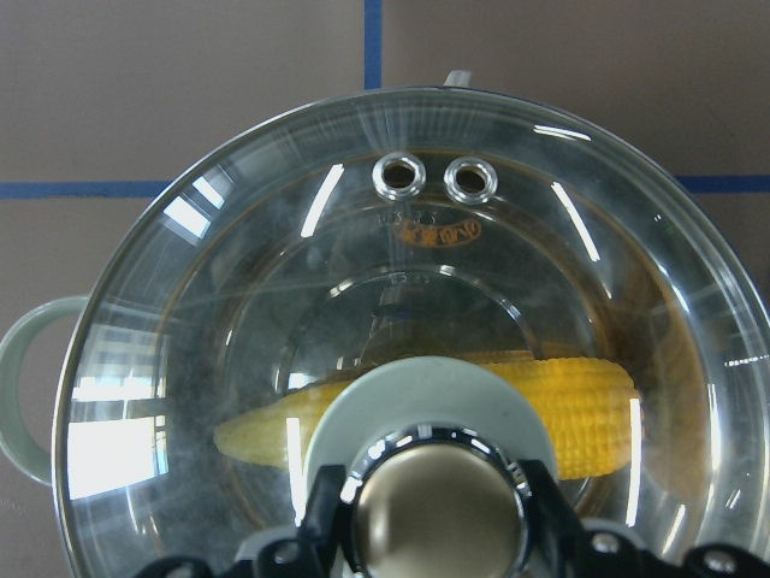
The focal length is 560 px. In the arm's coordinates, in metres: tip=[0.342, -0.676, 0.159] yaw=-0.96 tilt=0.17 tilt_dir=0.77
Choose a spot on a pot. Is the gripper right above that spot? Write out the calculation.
Pot: at (445, 225)
Where the gripper would land: (429, 494)
Offset right in the picture ~ 0.012 m
Offset up in the picture ~ 0.093 m
Picture right, in the arm's axes = (cos(yaw), sin(yaw)) = (cos(-0.96), sin(-0.96)) = (0.574, -0.819)
Picture up, in the arm's axes = (-sin(yaw), cos(yaw)) = (0.819, 0.574)
Move = offset right * picture right + offset up * picture up = 0.012 * (0.574, -0.819) + 0.093 * (0.819, 0.574) = (0.083, 0.044) m
New position = tip + move = (0.342, -0.676) + (0.083, 0.044) = (0.425, -0.632) m
Length of the move = sqrt(0.083**2 + 0.044**2) = 0.094 m
Lined up (within 0.02 m)? 0.094 >= 0.02, so no
